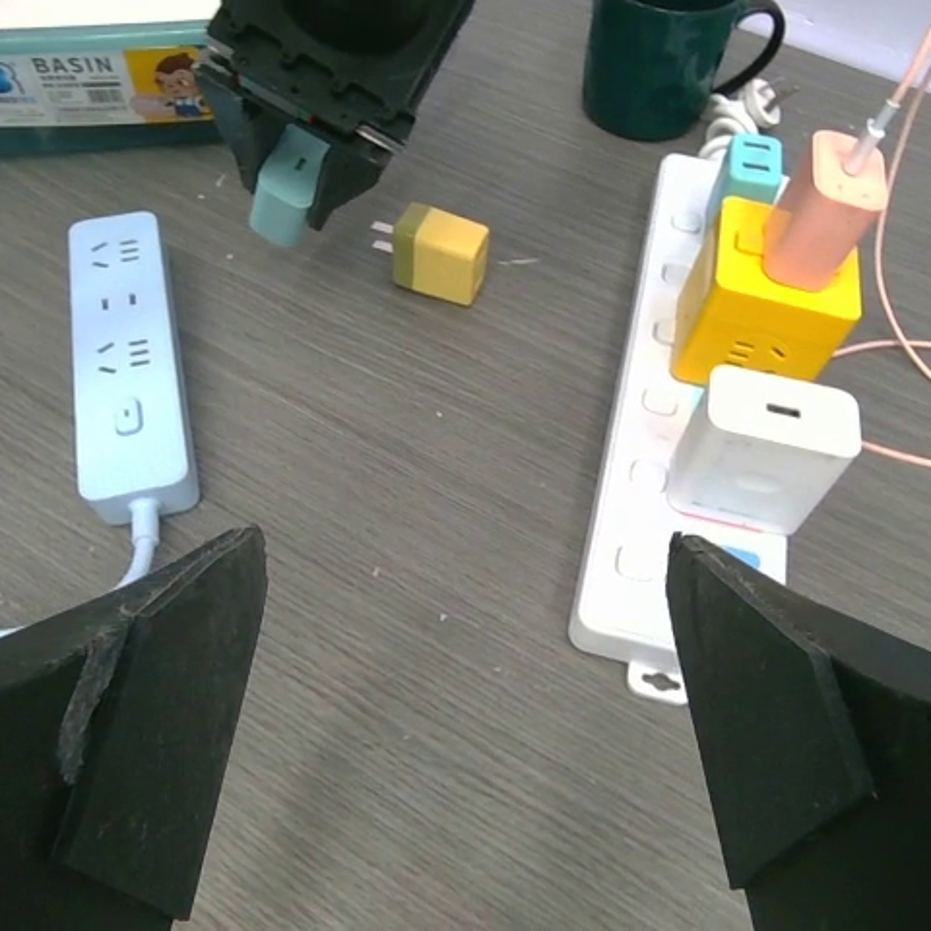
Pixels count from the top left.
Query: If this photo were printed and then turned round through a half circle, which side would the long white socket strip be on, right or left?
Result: left
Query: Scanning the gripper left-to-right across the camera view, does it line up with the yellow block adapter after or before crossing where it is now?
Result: after
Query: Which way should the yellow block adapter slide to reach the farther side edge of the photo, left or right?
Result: left
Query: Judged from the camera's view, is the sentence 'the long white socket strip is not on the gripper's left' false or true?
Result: true
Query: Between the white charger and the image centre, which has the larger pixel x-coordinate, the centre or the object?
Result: the object
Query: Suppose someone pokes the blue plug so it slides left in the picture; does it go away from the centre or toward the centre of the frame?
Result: toward the centre
